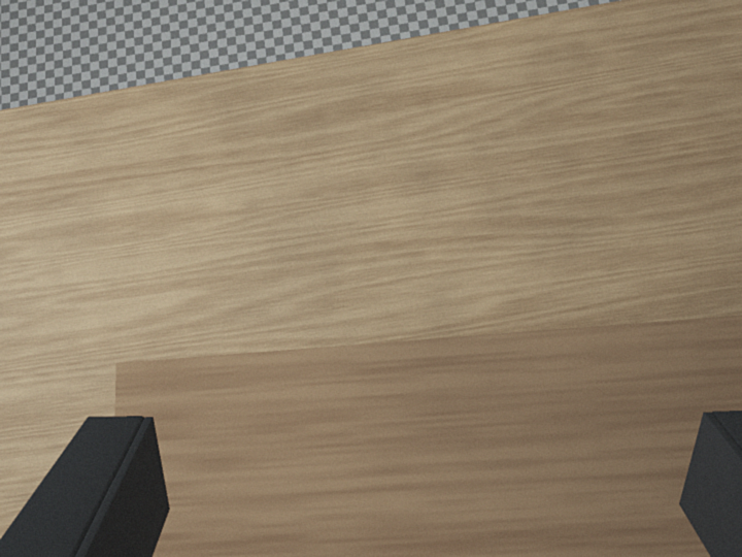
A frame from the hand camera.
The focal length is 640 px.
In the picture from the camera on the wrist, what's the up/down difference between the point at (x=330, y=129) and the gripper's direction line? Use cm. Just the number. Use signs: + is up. 1.5
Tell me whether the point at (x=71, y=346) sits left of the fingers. Yes.
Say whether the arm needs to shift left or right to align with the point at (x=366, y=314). left
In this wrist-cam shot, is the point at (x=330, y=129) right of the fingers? No.
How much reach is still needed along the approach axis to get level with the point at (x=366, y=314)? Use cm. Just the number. 14.4
